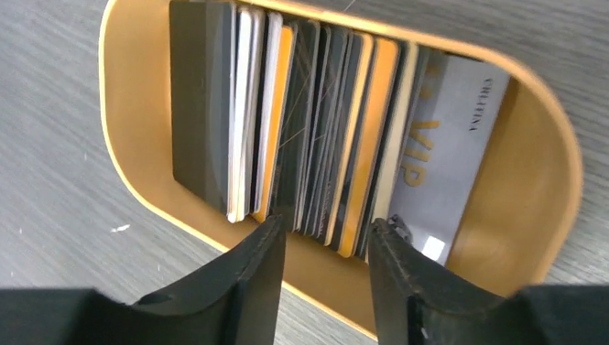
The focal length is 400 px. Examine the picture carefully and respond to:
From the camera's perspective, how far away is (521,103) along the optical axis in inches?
4.90

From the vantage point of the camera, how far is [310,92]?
14.7 cm

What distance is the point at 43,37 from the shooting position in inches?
10.83

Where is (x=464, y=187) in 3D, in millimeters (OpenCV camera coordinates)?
(57, 5, 137)

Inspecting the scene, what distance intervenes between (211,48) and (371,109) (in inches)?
2.68

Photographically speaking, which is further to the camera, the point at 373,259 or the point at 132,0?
the point at 132,0

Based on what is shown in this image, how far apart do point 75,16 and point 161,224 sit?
0.138 metres

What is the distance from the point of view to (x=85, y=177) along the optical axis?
11.57 inches

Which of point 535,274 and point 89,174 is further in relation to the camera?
point 89,174

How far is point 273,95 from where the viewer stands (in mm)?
153

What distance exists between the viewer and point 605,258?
5.07 inches

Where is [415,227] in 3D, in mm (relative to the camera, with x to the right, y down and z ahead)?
(43, 21, 149)

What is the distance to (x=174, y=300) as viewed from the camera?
7.2 centimetres

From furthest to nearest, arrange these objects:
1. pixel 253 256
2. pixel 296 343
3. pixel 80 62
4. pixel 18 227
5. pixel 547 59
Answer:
1. pixel 18 227
2. pixel 80 62
3. pixel 296 343
4. pixel 547 59
5. pixel 253 256

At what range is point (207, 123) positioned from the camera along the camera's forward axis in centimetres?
16.9

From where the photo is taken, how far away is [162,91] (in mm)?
196

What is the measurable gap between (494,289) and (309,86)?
0.326ft

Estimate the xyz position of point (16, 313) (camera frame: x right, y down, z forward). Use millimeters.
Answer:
(-24, 12, 35)

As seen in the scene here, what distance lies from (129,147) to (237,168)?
0.218 feet

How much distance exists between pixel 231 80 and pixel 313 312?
12.8 cm

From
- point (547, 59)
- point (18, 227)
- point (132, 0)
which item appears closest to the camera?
point (547, 59)

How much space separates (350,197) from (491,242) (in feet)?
0.177

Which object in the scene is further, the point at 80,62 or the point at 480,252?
the point at 80,62
